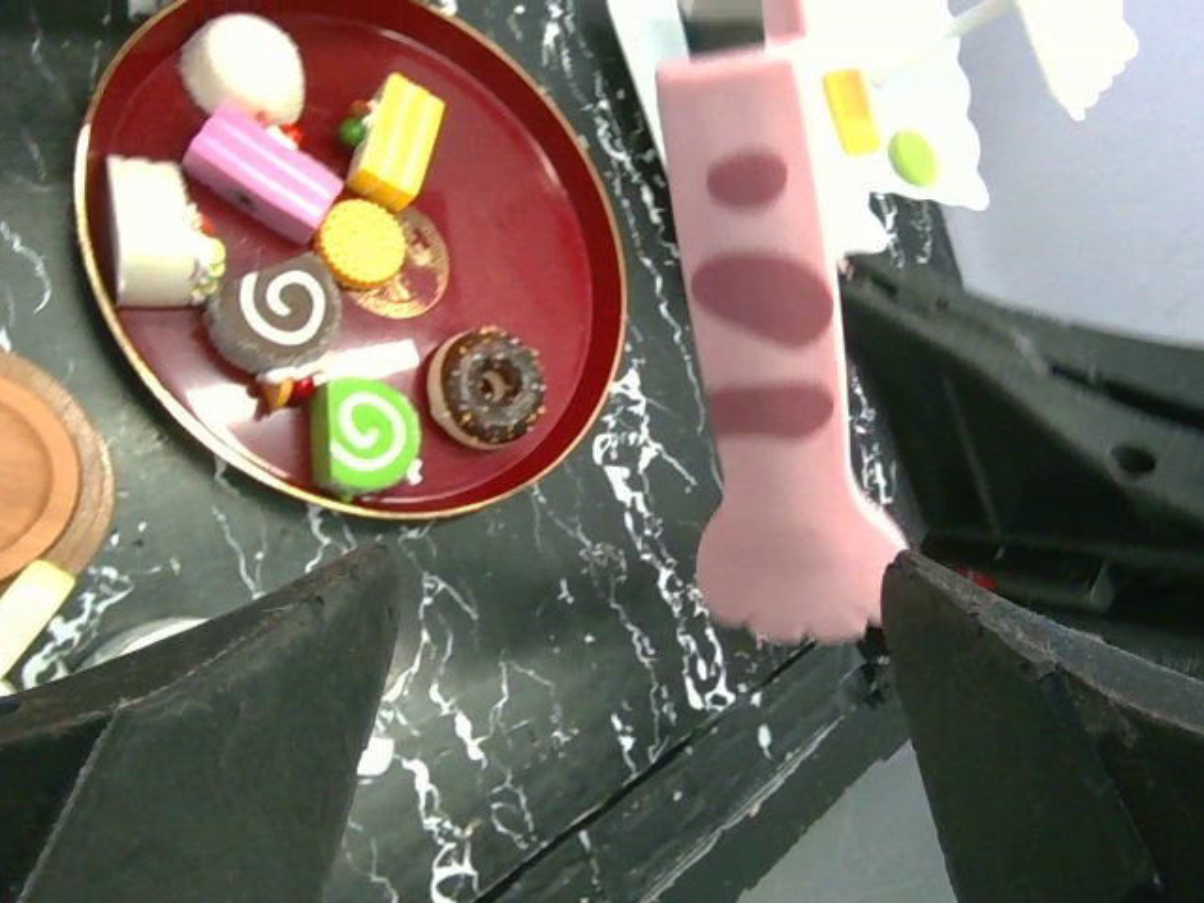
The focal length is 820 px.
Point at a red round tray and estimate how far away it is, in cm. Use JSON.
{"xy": [522, 271], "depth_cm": 51.7}
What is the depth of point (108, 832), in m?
0.07
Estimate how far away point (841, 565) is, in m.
0.16
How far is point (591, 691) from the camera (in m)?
0.52
